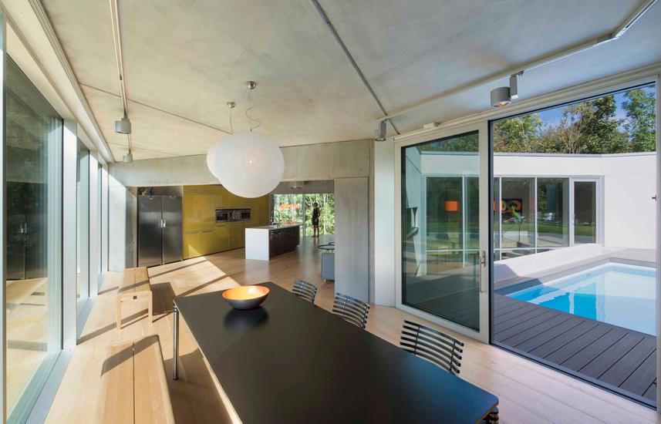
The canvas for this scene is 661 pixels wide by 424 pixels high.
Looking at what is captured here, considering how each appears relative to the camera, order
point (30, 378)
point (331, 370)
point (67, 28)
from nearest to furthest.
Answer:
1. point (331, 370)
2. point (67, 28)
3. point (30, 378)

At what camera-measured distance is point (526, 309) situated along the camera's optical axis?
14.5ft

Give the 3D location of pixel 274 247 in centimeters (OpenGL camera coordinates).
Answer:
(-178, -115, -900)

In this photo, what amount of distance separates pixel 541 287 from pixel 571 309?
862mm

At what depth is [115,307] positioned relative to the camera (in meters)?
4.60

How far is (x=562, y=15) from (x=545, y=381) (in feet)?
9.50

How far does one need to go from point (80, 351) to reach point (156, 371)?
82.4 inches

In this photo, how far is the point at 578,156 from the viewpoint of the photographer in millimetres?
7902

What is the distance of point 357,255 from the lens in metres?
4.69

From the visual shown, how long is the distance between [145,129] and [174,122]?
2.33 feet

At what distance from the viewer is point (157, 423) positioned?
55.9 inches

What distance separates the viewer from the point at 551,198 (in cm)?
806

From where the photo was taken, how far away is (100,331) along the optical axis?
3.64m

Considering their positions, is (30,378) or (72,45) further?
(30,378)

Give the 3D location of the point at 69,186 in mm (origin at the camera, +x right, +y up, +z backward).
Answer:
(-2907, 279, -3117)

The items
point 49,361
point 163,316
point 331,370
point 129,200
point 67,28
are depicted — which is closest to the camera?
point 331,370

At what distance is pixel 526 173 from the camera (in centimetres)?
763

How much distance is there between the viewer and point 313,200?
14.4m

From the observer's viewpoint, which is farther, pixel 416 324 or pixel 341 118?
pixel 341 118

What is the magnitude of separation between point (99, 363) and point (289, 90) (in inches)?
133

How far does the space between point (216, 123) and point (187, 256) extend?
6014mm

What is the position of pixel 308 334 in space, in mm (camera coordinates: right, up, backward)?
(-137, -780, -1778)

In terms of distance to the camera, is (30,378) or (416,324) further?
(30,378)
